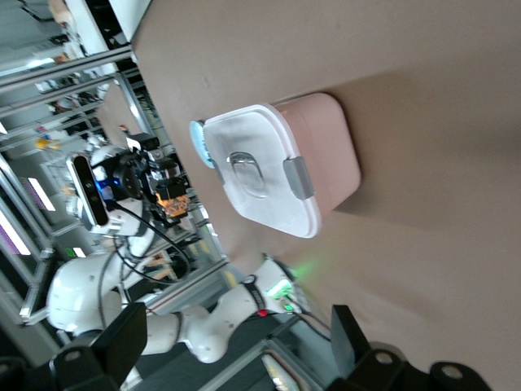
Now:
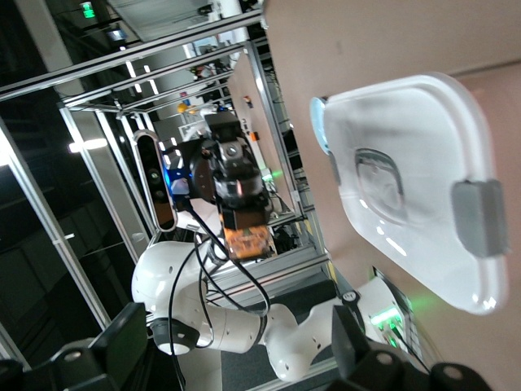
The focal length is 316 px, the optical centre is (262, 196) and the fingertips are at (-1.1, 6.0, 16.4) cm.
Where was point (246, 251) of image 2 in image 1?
[176, 212]
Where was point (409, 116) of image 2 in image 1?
[253, 126]
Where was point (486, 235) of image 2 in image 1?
[302, 186]
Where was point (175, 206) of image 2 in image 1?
[107, 207]
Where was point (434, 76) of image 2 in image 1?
[262, 105]
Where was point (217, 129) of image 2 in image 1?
[144, 143]
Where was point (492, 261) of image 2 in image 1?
[308, 199]
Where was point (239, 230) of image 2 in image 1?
[171, 199]
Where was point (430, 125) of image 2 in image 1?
[264, 130]
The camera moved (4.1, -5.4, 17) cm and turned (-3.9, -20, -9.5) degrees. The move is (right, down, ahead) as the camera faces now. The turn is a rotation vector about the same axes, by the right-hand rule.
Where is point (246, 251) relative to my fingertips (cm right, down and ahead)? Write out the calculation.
Match in image 1: (176, 212)
Lens distortion: small
Corrected for the turn = (176, 212) rotated by (3.9, 20, 9.5) degrees = (288, 185)
Shift in y = 185 − 251 = -66 px
Pixels from centre = 185 − 196 = -11 px
Depth = (focal length × move down − pixels from centre × move ahead) / shift = (316 × (-5.4) − (-11) × 17) / (-66) = (-1706.4 − (-187)) / (-66) = -1519.4 / (-66) = 23.0 cm
Right of the camera = (x − centre x) × depth / focal length = (246 − 262) × 23.0 / 316 = -1.2 cm
Down from the camera = (y − centre y) × depth / focal length = (251 − 196) × 23.0 / 316 = 4.0 cm
Offset = (right, down, depth) − fingertips = (-1.2, 4.0, 23.0) − (-1.1, 6.0, 16.4) = (-0.1, -2.0, 6.6) cm
Is that point where the fingertips would close? no
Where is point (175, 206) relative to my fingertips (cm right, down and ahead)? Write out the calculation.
Match in image 1: (107, 207)
Lens distortion: small
Corrected for the turn = (107, 207) rotated by (3.9, 20, 9.5) degrees = (229, 171)
Shift in x = 229 − 175 = 54 px
Pixels from centre = 229 − 262 = -33 px
Depth = (focal length × move right − pixels from centre × move ahead) / shift = (316 × 4.1 − (-33) × 17) / 54 = (1295.6 − (-561)) / 54 = 1856.6 / 54 = 34.4 cm
Right of the camera = (x − centre x) × depth / focal length = (175 − 262) × 34.4 / 316 = -9.5 cm
Down from the camera = (y − centre y) × depth / focal length = (206 − 196) × 34.4 / 316 = 1.1 cm
Offset = (right, down, depth) − fingertips = (-9.5, 1.1, 34.4) − (-1.1, 6.0, 16.4) = (-8.4, -4.9, 18.0) cm
Is that point where the fingertips would close? no
